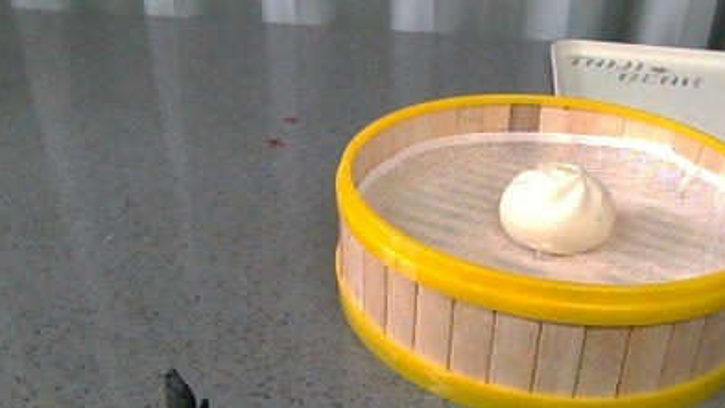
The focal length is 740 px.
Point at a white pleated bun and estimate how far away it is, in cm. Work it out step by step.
Position in the image: (558, 209)
Edge pixels: (499, 209), (615, 209)
Apparent span = 615 - 499 = 116 px
Physical span: about 5.7 cm
Distance from the camera = focal length * physical span / apparent span = 740 * 5.7 / 116 = 36.4 cm
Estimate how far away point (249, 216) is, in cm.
43.6
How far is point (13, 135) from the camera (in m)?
0.523
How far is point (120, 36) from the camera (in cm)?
75.2
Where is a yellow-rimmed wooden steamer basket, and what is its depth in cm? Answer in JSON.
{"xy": [559, 349], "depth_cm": 28.0}
